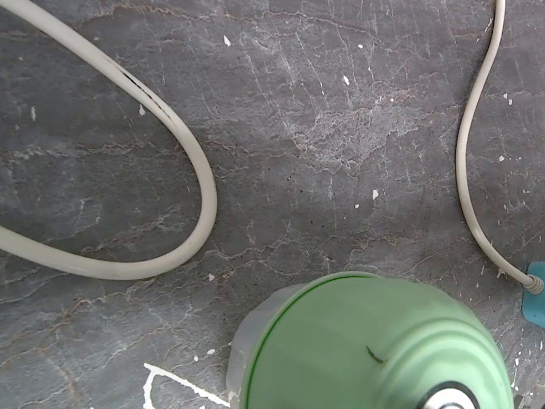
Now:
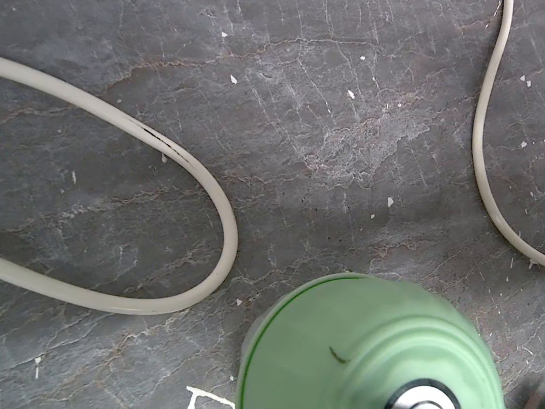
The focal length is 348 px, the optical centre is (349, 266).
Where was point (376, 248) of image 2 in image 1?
[358, 239]
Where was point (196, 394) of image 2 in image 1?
[154, 372]
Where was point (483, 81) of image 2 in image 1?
[471, 92]
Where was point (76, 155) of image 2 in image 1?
[39, 89]
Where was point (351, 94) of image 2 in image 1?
[346, 80]
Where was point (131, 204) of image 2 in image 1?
[99, 154]
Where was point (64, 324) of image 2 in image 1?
[4, 279]
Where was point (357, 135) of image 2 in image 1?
[348, 122]
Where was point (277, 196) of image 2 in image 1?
[262, 171]
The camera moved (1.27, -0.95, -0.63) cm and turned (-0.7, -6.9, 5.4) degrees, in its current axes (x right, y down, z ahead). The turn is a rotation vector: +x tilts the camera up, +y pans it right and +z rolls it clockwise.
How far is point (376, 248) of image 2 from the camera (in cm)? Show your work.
Match in image 1: (358, 239)
Lens distortion: small
Without the rotation = (358, 239) rotated by (0.7, 6.9, -5.4) degrees = (397, 232)
Parallax in x = 397 - 376 = 21 px
Pixels from centre = 397 - 349 = 48 px
Depth = (focal length * move right - pixels from centre * move ahead) / parallax = (348 * 1.27 - 48 * (-0.63)) / 21 = (441.96 - (-30.24)) / 21 = 472.2 / 21 = 22.5 cm
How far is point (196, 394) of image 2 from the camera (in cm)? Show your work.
Match in image 1: (154, 372)
Lens distortion: small, but non-square pixels can throw off triangulation
Depth by eye ≈ 17.7 cm
